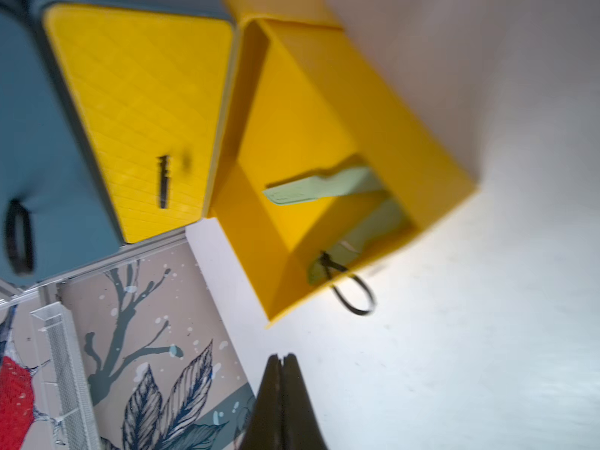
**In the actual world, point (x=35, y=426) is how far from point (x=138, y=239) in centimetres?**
64.6cm.

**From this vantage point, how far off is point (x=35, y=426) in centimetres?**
49.9cm.

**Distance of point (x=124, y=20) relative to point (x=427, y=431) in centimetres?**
29.9cm.

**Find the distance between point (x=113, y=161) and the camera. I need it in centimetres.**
13.6cm.

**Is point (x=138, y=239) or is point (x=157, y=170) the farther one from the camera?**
Point (x=138, y=239).

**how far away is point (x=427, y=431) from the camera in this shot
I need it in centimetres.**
20.7cm.

